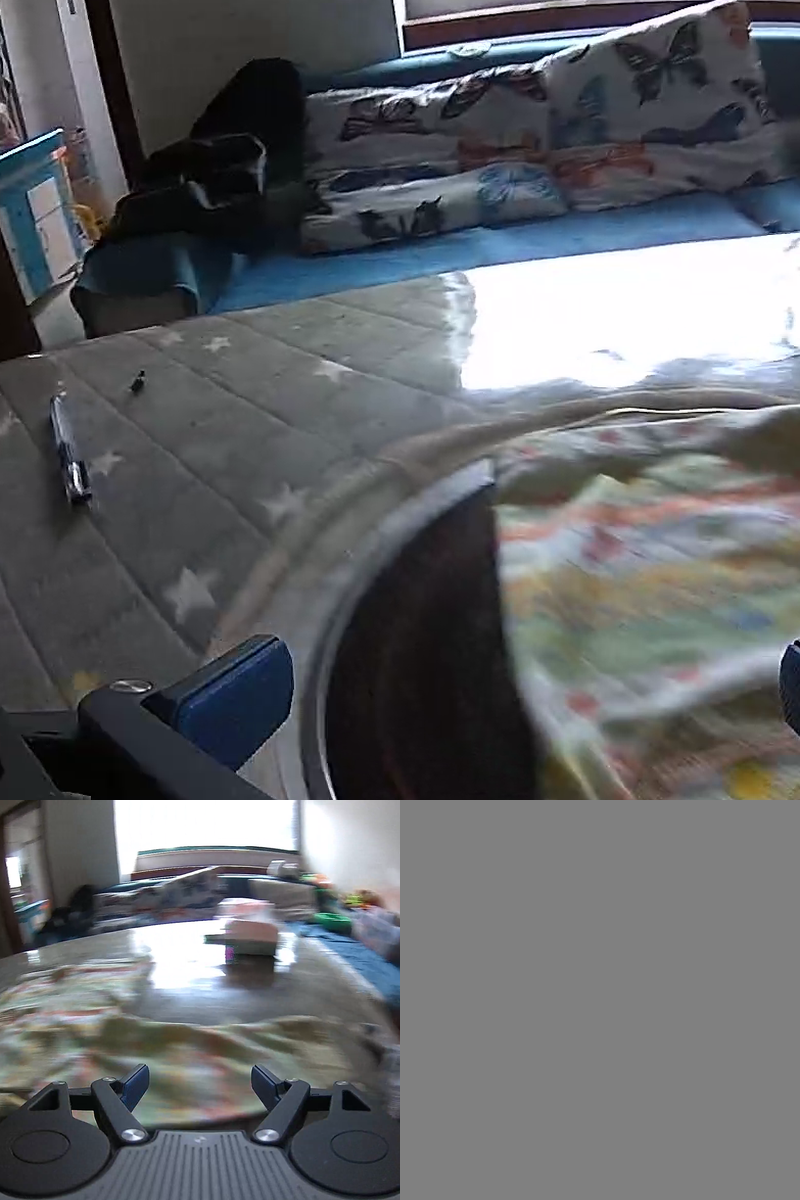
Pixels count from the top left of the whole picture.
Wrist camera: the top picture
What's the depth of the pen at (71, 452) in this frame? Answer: Roughly 0.395 m.
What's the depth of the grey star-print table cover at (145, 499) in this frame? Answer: Roughly 0.355 m.
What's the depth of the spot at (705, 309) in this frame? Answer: Roughly 0.407 m.
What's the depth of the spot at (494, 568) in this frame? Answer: Roughly 0.270 m.
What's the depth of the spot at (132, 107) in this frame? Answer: Roughly 1.966 m.
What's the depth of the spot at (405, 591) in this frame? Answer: Roughly 0.269 m.
